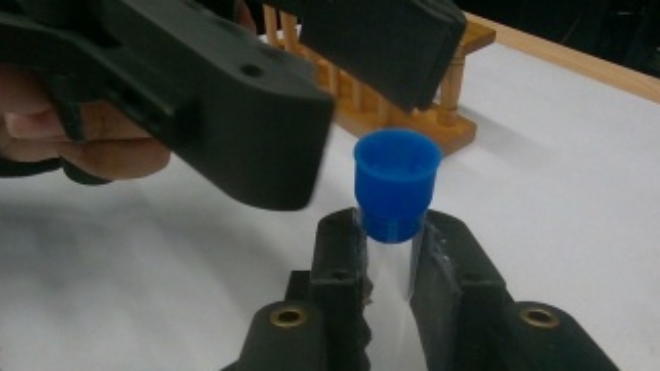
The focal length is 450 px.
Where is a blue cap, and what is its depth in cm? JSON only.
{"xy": [396, 183], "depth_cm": 7.0}
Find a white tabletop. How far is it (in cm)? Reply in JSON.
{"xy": [605, 203], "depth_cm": 29.3}
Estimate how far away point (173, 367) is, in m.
0.213
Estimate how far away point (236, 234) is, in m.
0.277
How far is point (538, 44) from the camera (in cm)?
53.1
